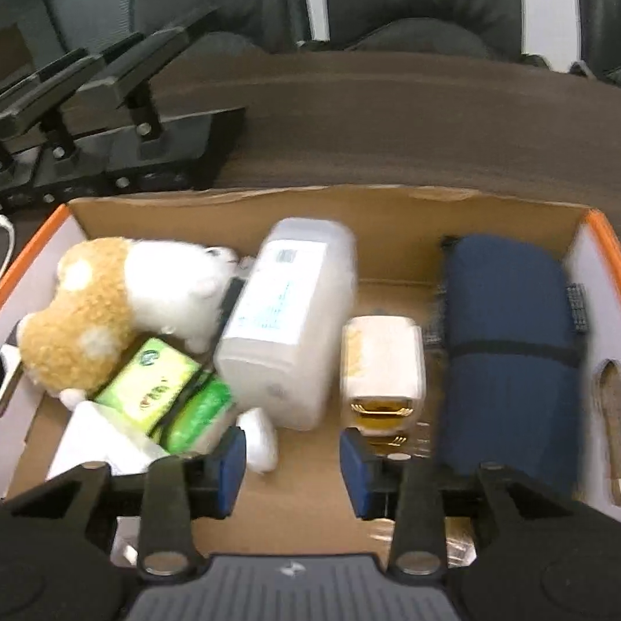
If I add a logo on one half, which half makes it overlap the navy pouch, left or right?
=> right
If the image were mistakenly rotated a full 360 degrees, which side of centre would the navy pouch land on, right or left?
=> right
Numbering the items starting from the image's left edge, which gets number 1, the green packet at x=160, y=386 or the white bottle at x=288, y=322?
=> the green packet
